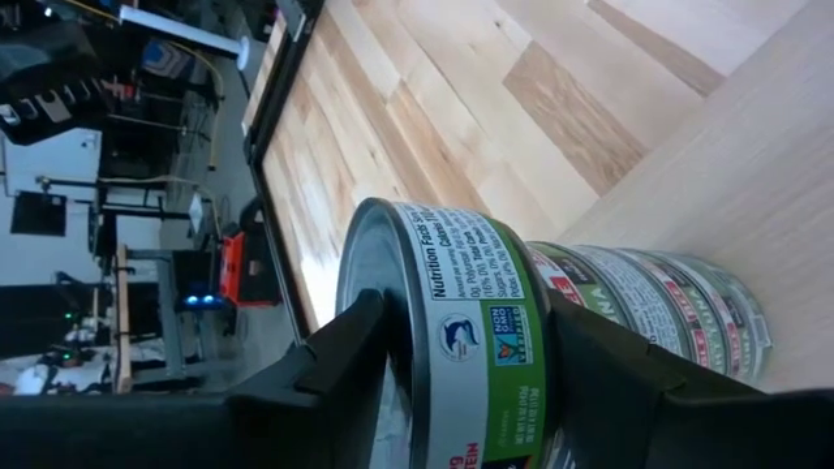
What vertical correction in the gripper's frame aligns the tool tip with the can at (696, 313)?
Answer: Down by 0.027 meters.
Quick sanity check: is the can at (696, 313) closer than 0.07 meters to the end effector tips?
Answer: No.
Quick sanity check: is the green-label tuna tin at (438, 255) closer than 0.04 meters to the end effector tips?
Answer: Yes.
